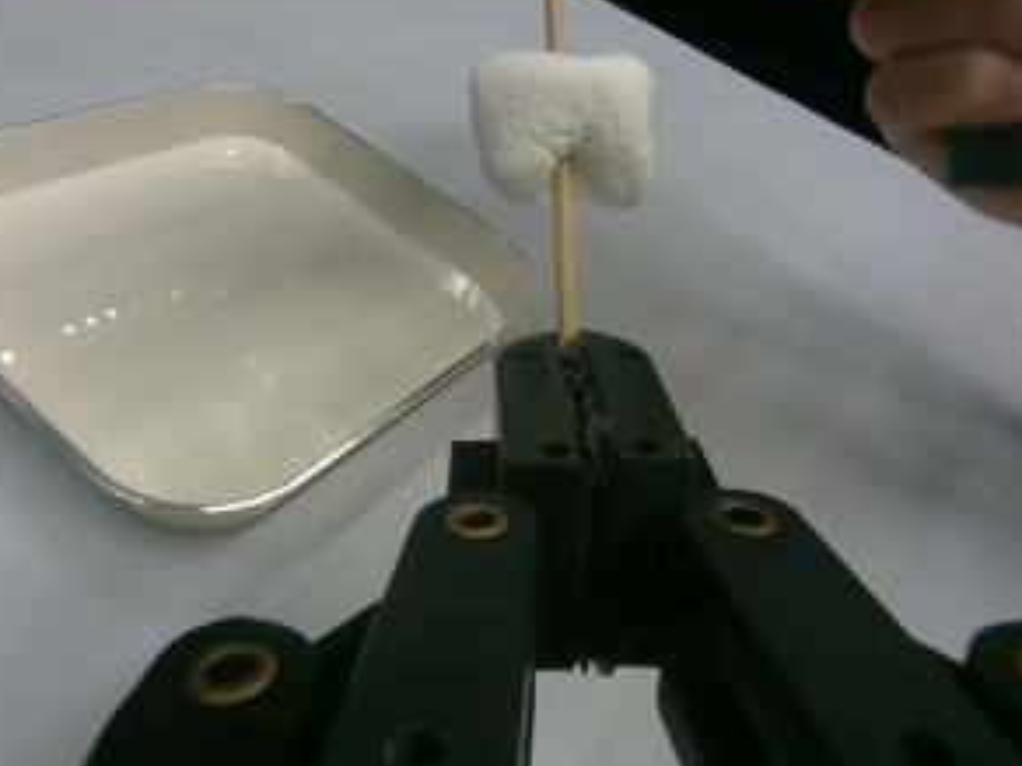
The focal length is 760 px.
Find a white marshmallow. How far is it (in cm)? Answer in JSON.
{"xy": [561, 103], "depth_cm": 12.0}
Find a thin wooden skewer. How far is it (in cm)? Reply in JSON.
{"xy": [561, 180], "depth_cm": 13.2}
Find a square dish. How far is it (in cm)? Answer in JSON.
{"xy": [211, 288], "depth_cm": 22.8}
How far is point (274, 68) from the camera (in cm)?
33.5
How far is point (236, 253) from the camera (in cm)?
24.2
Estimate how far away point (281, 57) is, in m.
0.344
